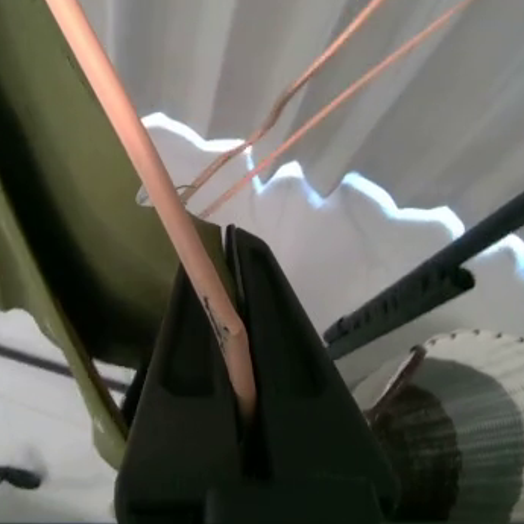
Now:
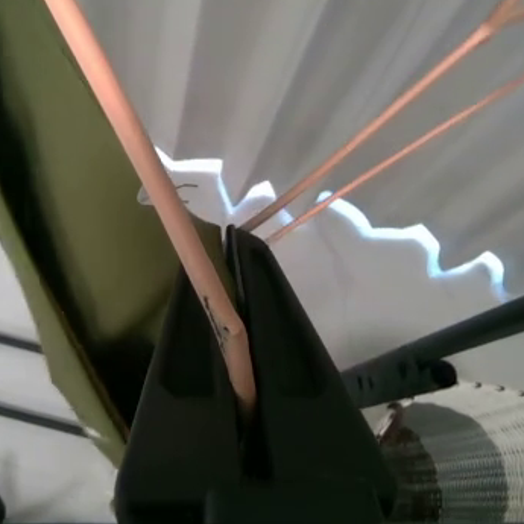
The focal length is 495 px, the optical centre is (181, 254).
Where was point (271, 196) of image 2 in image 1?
[298, 176]
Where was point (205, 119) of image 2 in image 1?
[239, 97]
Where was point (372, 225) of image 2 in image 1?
[398, 206]
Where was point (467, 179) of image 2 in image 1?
[492, 157]
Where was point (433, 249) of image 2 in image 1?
[458, 231]
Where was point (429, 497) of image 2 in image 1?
[448, 460]
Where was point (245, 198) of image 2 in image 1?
[273, 177]
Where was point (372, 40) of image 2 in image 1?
[402, 14]
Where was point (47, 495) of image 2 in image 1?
[81, 444]
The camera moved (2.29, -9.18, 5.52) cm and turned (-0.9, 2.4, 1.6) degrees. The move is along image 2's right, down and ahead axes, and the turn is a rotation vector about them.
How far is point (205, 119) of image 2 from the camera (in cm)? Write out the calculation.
Same point in image 1: (239, 97)
Lens distortion: small
With the camera's turn undone = (239, 97) rotated by (0.9, -2.4, -1.6) degrees = (214, 88)
Disparity in y = 88 - 119 = -31 px
Pixels from centre = 88 - 254 = -166 px
Depth = (focal length * move down - pixels from centre * move ahead) / disparity = (495 * (-9.18) - (-166) * 5.52) / (-31) = (-4544.1 - (-916.32)) / (-31) = -3627.78 / (-31) = 117.0 cm
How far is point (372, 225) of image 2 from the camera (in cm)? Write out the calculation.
Same point in image 1: (398, 206)
Lens distortion: small
With the camera's turn undone = (398, 206) rotated by (0.9, -2.4, -1.6) degrees = (373, 193)
Disparity in y = 193 - 225 = -32 px
Pixels from centre = 193 - 254 = -61 px
Depth = (focal length * move down - pixels from centre * move ahead) / disparity = (495 * (-9.18) - (-61) * 5.52) / (-32) = (-4544.1 - (-336.72)) / (-32) = -4207.38 / (-32) = 131.5 cm
